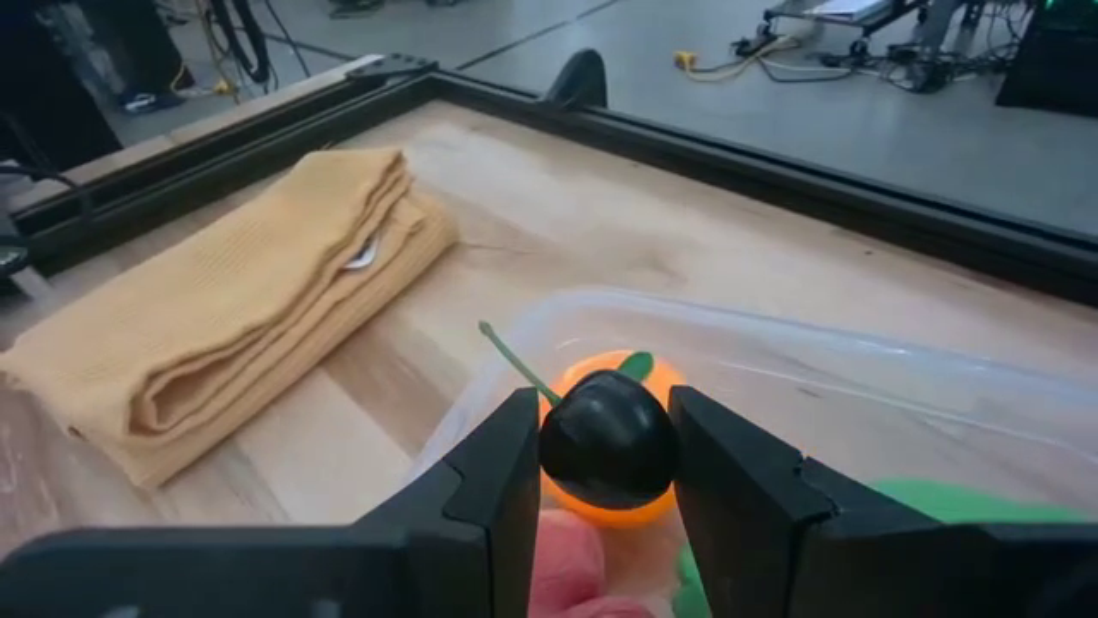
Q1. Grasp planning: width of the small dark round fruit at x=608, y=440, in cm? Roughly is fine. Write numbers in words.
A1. two centimetres

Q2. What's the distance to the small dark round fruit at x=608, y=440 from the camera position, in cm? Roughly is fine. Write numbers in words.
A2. nine centimetres

